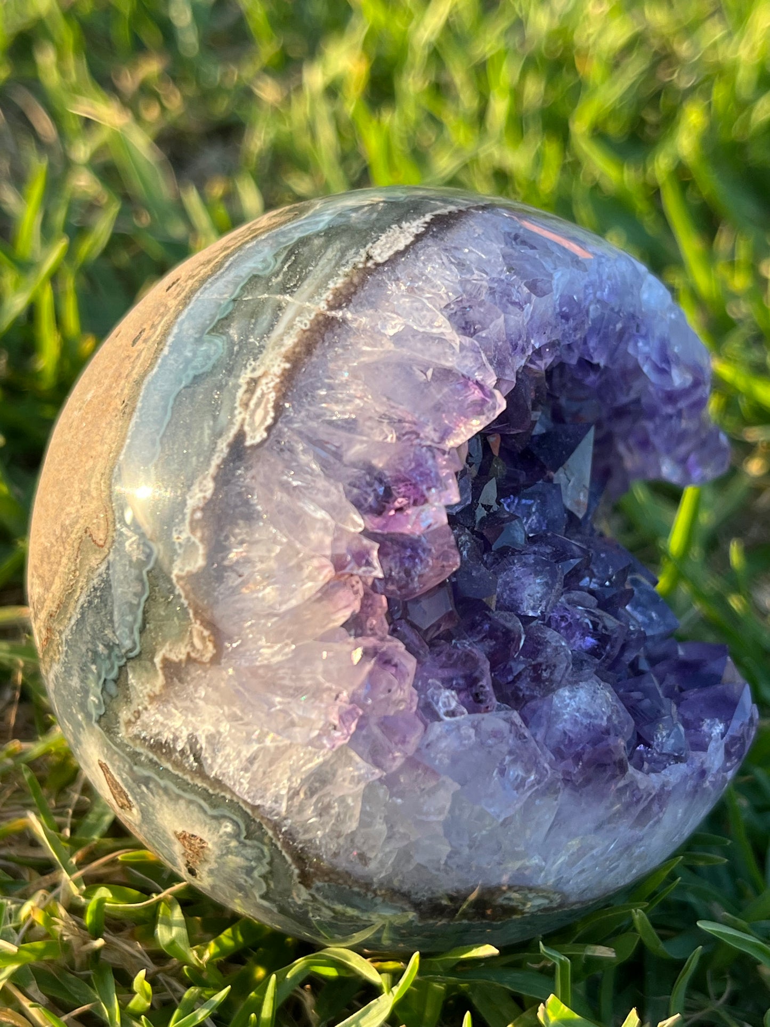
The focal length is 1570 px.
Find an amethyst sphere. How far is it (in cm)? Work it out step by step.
Location: (388, 573)
Edge pixels: (342, 198), (429, 948)
Span in pixels = √((429 − 342)² + (948 − 198)²) = 755 px
True span ≈ 8.8 cm
Depth = focal length × true span ÷ span in pixels = 1570 × 8.8 ÷ 755 = 18.3 cm
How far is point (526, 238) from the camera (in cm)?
19.3
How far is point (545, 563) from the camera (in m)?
0.196
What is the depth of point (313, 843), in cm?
17.9
